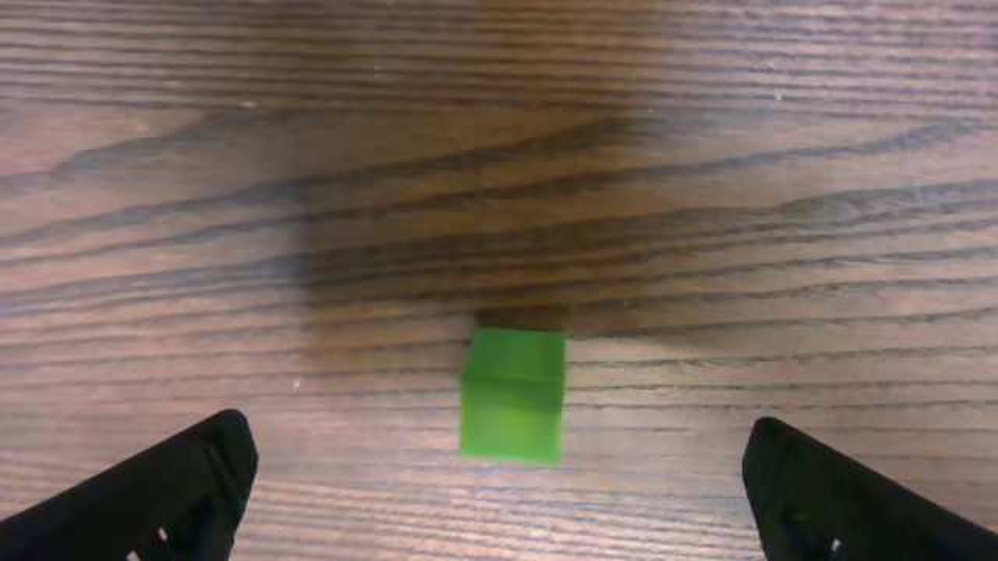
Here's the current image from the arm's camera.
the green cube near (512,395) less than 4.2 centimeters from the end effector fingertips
yes
